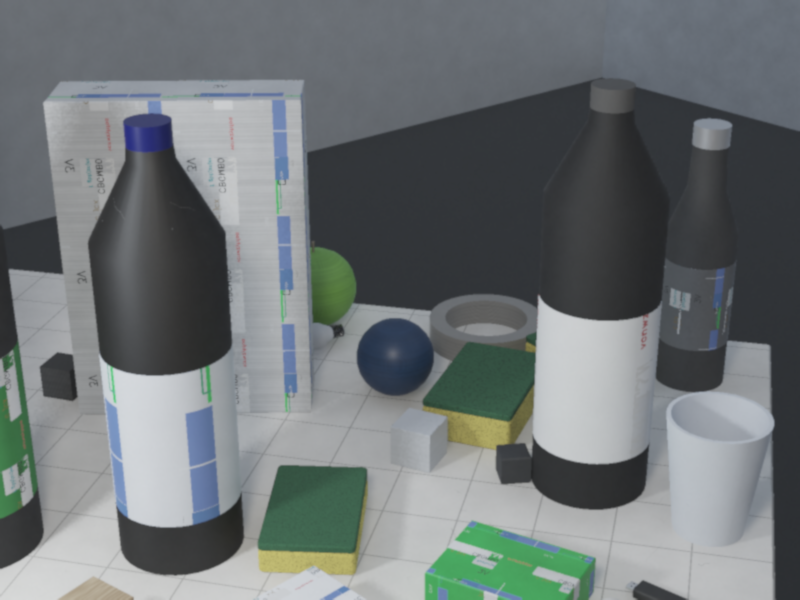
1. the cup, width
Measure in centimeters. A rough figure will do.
6 centimetres
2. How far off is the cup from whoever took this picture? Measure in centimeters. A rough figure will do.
92 centimetres
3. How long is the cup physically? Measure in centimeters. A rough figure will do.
11 centimetres
